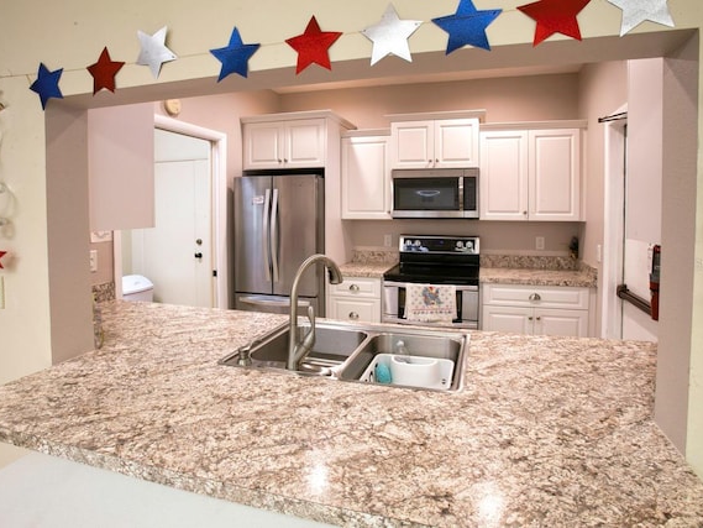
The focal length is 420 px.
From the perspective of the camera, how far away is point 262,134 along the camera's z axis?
3775 millimetres

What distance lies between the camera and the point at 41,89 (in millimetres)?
1290

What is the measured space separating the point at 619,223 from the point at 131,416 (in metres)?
2.92

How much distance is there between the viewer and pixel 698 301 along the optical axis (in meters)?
0.79

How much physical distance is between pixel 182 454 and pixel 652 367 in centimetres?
134

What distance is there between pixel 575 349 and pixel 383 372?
686 millimetres

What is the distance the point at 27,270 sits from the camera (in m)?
1.37

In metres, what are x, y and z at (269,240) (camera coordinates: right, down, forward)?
(-0.67, -0.19, 3.51)

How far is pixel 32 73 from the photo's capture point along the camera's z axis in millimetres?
1312

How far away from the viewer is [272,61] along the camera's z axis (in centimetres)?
105

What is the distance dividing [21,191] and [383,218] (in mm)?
2821

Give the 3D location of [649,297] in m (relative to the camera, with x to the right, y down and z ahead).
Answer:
(1.68, 0.19, 2.33)

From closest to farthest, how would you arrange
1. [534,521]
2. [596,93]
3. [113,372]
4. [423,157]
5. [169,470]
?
[534,521]
[169,470]
[113,372]
[596,93]
[423,157]

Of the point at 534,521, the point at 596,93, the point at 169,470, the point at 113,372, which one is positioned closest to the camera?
the point at 534,521

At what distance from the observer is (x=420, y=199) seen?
3.60 metres

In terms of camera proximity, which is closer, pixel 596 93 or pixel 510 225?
pixel 596 93

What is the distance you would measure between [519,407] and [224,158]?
10.6ft

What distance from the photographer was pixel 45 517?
94 cm

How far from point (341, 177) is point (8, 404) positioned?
3.15m

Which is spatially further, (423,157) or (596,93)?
(423,157)

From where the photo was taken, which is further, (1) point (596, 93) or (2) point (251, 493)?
(1) point (596, 93)

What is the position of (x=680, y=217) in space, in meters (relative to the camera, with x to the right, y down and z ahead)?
(0.66, -0.09, 0.83)

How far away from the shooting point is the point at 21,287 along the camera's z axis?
4.55 ft
